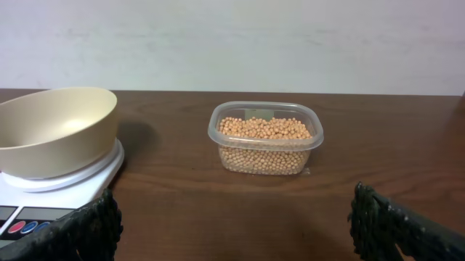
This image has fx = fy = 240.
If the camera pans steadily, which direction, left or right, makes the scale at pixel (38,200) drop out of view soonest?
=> right
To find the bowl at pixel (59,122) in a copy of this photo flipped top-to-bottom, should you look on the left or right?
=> left
